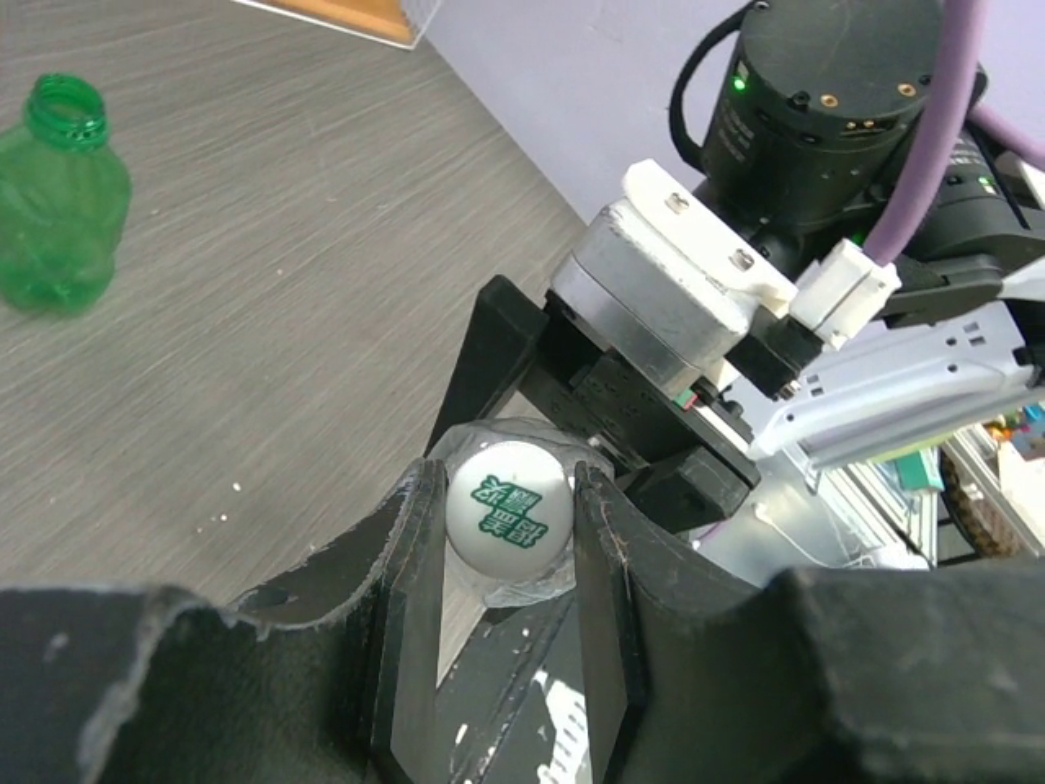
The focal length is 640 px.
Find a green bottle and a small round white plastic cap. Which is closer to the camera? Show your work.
Green bottle: pixel (62, 180), depth ≈ 29.6 cm
Small round white plastic cap: pixel (510, 497), depth ≈ 12.8 cm
Comparison: 12.8 < 29.6
Closer: small round white plastic cap
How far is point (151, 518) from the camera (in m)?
0.37
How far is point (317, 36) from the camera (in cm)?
61.6
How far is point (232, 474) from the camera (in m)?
0.41
